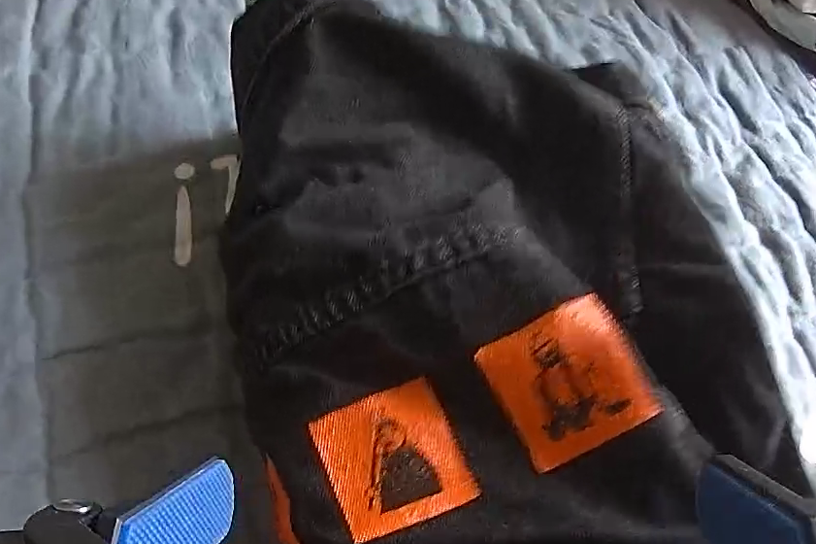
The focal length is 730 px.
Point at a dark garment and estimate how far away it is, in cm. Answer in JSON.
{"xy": [432, 193], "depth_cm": 31.4}
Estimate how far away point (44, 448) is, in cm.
29.9
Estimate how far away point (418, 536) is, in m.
0.24
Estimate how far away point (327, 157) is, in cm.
32.1
